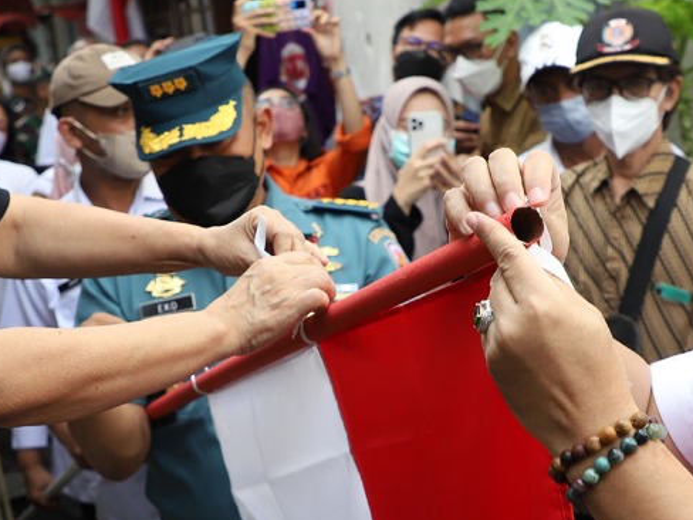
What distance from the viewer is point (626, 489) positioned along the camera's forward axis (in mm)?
1290

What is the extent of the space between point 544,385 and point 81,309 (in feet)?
6.65

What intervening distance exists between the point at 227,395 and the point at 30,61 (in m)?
13.1

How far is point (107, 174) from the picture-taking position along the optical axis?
14.9 feet

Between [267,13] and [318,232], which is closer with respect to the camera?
[318,232]

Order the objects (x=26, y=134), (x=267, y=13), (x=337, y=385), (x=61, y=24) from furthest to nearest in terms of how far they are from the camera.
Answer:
(x=61, y=24), (x=26, y=134), (x=267, y=13), (x=337, y=385)

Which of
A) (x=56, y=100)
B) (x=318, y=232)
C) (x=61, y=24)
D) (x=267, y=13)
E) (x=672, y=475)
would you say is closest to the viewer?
(x=672, y=475)

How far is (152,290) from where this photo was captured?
123 inches

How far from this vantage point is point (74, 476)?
176 inches

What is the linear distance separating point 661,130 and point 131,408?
2.03m

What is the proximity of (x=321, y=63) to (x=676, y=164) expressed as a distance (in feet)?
14.2

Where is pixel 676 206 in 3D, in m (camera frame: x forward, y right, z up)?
(3.73, 1.02, 0.16)

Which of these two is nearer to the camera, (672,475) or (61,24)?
(672,475)

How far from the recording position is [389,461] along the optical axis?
7.02 feet

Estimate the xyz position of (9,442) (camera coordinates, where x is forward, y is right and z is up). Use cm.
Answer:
(663, -185, -101)

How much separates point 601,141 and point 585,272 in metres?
0.60

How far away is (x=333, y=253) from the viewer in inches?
114

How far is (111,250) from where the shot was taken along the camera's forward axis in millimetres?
2414

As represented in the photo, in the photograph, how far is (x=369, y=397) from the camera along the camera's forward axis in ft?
7.08

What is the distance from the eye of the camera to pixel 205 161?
3106 millimetres

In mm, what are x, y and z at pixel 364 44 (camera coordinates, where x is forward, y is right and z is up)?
(9842, 144, 1709)

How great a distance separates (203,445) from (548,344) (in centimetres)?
169

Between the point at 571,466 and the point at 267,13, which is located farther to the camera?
the point at 267,13
